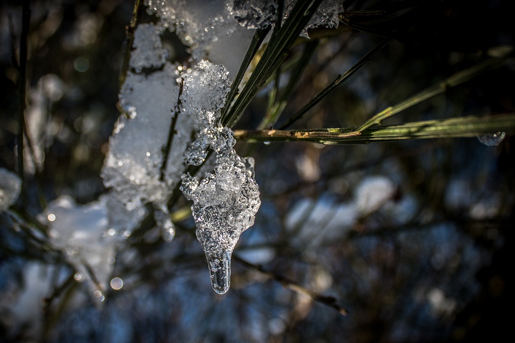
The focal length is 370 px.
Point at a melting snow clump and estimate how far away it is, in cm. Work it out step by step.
Pixel: (223, 208)
Opposite edges: (216, 290), (230, 130)
Size in pixels = √((230 - 216)² + (290 - 130)²) = 161 px
True size ≈ 4.9 cm
Distance = focal length × true size / size in pixels = 370 × 4.9 / 161 = 11.3 cm
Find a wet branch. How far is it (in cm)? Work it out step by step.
Pixel: (295, 286)
Opposite edges: (233, 256), (347, 311)
Size in pixels = √((347 - 233)² + (311 - 256)²) = 127 px
True size ≈ 4.8 cm
Distance = focal length × true size / size in pixels = 370 × 4.8 / 127 = 14.0 cm
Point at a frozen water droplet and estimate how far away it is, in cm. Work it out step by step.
Pixel: (220, 271)
Opposite edges: (219, 253), (220, 293)
Size in pixels = √((220 - 219)² + (293 - 253)²) = 40 px
True size ≈ 1.3 cm
Distance = focal length × true size / size in pixels = 370 × 1.3 / 40 = 12.0 cm
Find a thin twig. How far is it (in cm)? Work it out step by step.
Pixel: (171, 131)
Opposite edges: (161, 179), (183, 78)
Size in pixels = √((183 - 161)² + (179 - 78)²) = 103 px
True size ≈ 3.1 cm
Distance = focal length × true size / size in pixels = 370 × 3.1 / 103 = 11.1 cm
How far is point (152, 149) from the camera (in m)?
0.14
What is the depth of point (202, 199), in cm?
11.2
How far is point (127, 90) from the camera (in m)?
0.14
